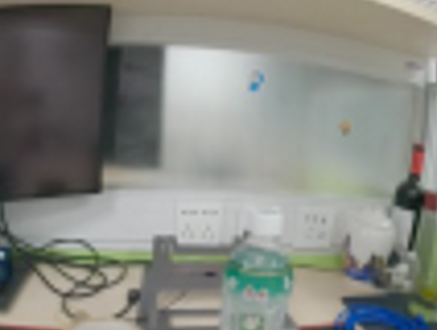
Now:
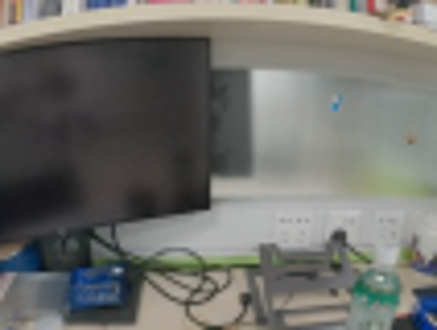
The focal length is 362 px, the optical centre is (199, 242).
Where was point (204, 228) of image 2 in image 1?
[99, 217]
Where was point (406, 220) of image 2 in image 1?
[337, 219]
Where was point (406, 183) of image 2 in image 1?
[339, 178]
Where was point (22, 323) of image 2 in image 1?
out of view
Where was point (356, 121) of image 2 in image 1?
[279, 104]
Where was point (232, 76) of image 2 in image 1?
[139, 51]
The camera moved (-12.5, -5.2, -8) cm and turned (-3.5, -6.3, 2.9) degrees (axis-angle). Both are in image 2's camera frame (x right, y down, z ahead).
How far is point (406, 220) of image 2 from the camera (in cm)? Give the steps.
Same point in image 1: (337, 219)
Lens distortion: too large to triangulate
Depth by eye: about 73.5 cm
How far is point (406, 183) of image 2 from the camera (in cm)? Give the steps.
Same point in image 1: (339, 178)
Lens distortion: too large to triangulate
Depth by eye: about 73.2 cm
